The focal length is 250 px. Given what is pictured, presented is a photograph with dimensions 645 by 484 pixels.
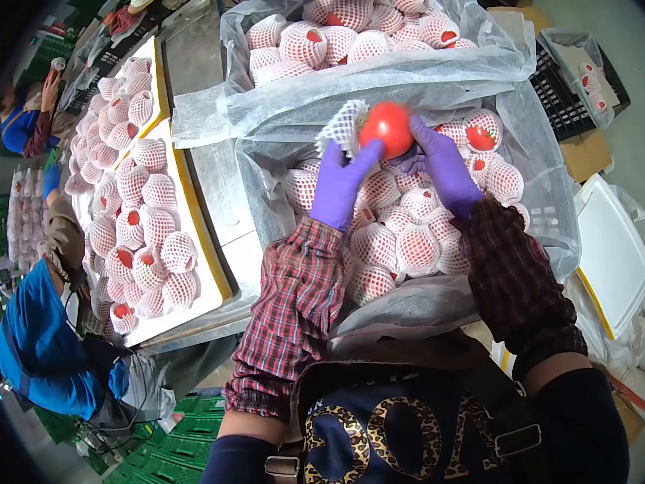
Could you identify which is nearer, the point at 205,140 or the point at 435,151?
the point at 435,151

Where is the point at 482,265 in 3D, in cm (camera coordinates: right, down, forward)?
(18.3, 2.6, 24.2)

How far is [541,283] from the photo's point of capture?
0.195 metres

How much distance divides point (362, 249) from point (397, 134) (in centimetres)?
22.5

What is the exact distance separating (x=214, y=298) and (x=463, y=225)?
448 millimetres

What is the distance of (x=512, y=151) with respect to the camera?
1.119 ft

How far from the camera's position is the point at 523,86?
0.232 meters

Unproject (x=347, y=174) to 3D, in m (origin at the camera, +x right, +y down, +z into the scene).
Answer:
(0.025, -0.071, 0.253)

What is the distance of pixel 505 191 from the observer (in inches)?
13.47

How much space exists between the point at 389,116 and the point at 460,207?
0.431 ft

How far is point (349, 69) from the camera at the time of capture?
11.13 inches

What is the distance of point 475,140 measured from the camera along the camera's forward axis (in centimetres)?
38.1

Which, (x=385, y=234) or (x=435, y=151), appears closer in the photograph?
(x=435, y=151)

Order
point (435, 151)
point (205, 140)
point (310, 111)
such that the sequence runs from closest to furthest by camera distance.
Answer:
1. point (435, 151)
2. point (310, 111)
3. point (205, 140)

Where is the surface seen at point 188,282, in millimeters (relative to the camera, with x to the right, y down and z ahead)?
(-275, 79, 446)

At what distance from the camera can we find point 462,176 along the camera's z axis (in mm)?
241

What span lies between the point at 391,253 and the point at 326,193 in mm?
212

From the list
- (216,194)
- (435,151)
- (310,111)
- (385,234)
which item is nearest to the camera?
(435,151)

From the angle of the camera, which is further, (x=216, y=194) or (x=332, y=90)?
(x=216, y=194)

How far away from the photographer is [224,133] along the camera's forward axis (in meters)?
0.334

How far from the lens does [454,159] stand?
0.778 ft

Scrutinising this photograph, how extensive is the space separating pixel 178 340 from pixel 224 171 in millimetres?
422

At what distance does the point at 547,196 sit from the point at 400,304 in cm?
31.7
